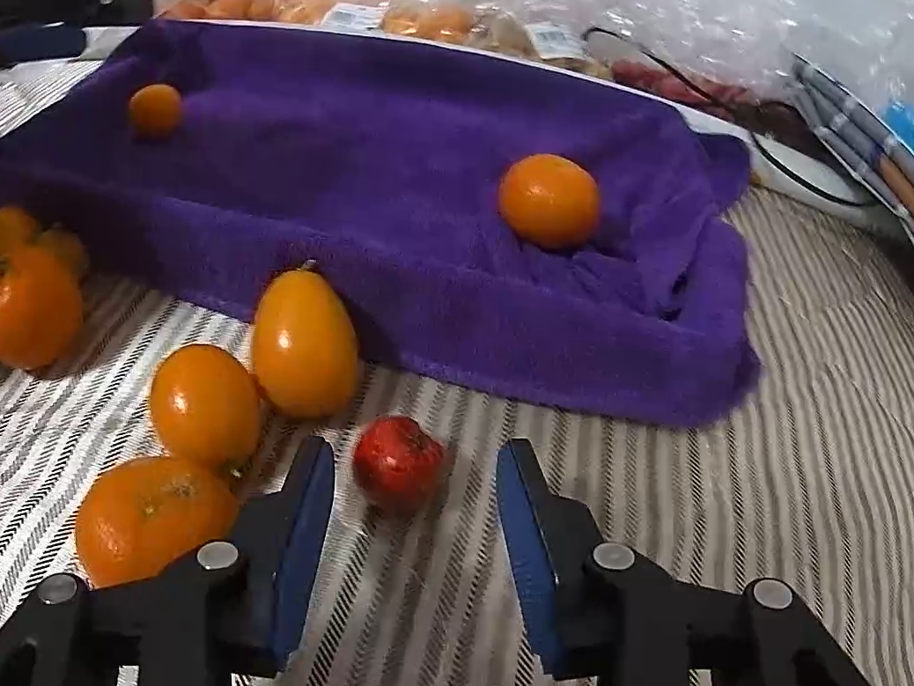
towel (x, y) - [405, 140]
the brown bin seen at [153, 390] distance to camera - not in the image
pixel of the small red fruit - [401, 466]
